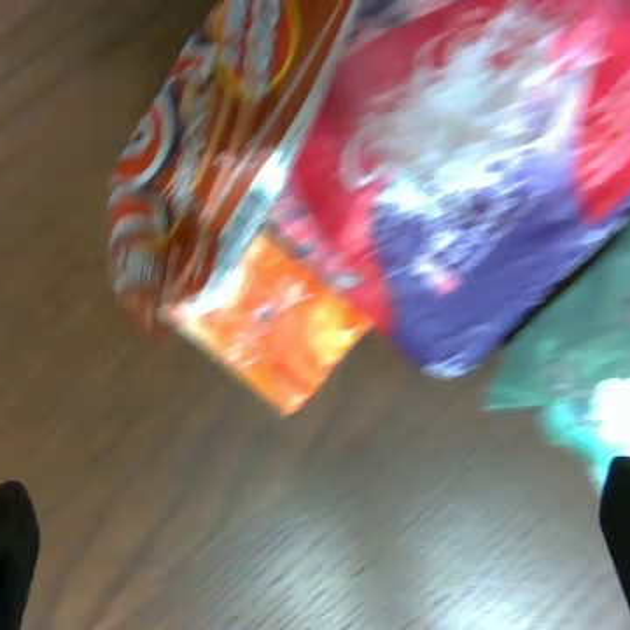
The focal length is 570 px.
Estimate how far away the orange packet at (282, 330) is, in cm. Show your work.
Actual size ≈ 5.3 cm
Opposite edges: (226, 286), (331, 370)
Size in pixels = √((331 − 226)² + (370 − 286)²) = 134 px
Depth = focal length × actual size / size in pixels = 570 × 5.3 / 134 = 22.5 cm
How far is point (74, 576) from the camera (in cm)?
27.1
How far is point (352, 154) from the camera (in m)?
0.18
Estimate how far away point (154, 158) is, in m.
0.21
